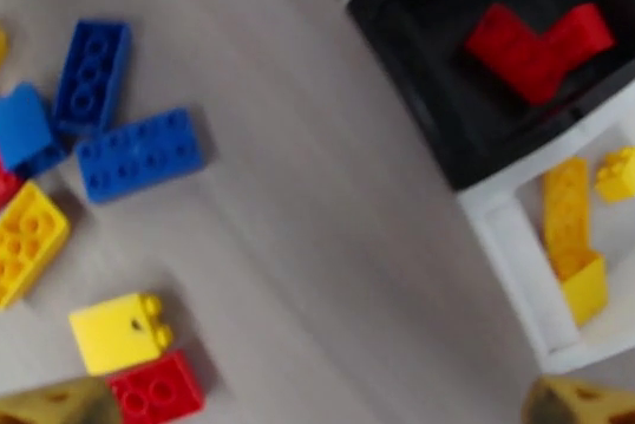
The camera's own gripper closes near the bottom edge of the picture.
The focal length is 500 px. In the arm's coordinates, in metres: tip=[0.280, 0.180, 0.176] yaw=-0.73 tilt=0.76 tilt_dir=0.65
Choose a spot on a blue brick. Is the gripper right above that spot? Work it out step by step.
Blue brick: at (152, 150)
Where the gripper would land: (274, 345)
Error right in the image ≈ -0.065 m
Error up in the image ≈ 0.095 m
Image right, in the arm's axes = (cos(yaw), sin(yaw)) = (cos(-0.73), sin(-0.73)) = (0.745, -0.667)
Image up, in the arm's axes = (-sin(yaw), cos(yaw)) = (0.667, 0.745)
Move = error right × image right + error up × image up = -0.065 × (0.745, -0.667) + 0.095 × (0.667, 0.745) = (0.015, 0.114) m
Goal = tip + move = (0.280, 0.180) + (0.015, 0.114) = (0.295, 0.294) m
Distance to move = √(0.015² + 0.114²) = 0.115 m
Lined up (within 0.02 m)? 0.115 ≥ 0.02, so no
